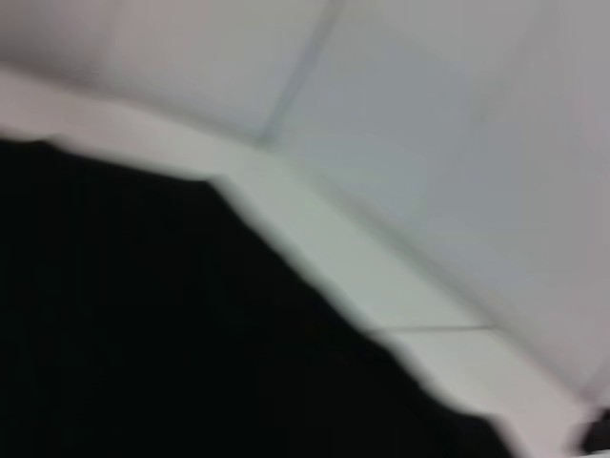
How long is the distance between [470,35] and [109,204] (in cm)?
76.6

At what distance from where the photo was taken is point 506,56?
39.36 inches

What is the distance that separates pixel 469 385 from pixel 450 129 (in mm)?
560

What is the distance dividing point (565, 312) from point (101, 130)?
72.7cm

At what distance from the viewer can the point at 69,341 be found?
1.194ft

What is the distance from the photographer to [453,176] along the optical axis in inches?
41.27

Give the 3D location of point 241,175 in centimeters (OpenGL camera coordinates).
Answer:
(-8.2, 8.3, -83.8)

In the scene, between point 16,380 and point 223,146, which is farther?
point 223,146

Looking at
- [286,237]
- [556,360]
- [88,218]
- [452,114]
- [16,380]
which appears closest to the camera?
[16,380]

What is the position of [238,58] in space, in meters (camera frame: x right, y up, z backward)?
(-0.112, 0.325, -1.091)

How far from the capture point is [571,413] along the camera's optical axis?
719 mm

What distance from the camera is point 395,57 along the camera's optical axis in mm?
1139

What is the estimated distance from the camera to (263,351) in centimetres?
47.1

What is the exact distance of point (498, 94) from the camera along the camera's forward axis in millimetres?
1004

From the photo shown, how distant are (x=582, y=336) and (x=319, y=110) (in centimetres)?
67.2

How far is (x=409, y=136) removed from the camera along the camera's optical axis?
1.110 m

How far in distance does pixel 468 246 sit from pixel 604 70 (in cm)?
34.6

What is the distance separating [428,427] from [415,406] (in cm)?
2.4

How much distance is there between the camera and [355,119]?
1189 millimetres

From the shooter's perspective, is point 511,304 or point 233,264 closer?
point 233,264

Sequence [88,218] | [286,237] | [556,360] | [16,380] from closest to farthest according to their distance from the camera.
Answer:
[16,380] < [88,218] < [286,237] < [556,360]

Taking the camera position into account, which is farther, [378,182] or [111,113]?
[378,182]

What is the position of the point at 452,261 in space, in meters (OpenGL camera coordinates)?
(0.273, -0.053, -1.037)
